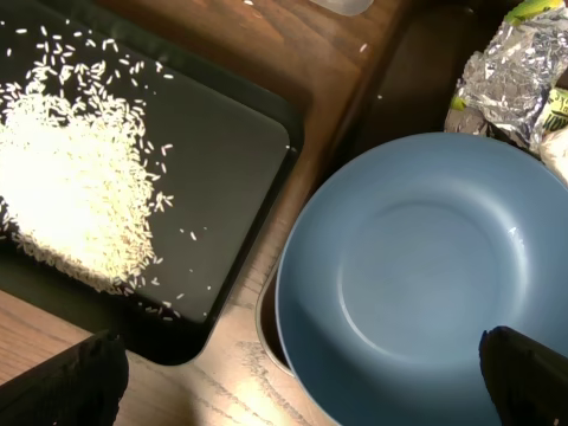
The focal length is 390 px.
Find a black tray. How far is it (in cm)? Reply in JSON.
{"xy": [228, 123], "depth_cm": 27.3}
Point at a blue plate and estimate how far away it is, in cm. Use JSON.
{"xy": [444, 249], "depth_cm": 27.7}
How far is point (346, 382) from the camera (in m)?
0.26
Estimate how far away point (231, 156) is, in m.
0.27
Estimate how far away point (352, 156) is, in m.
0.28
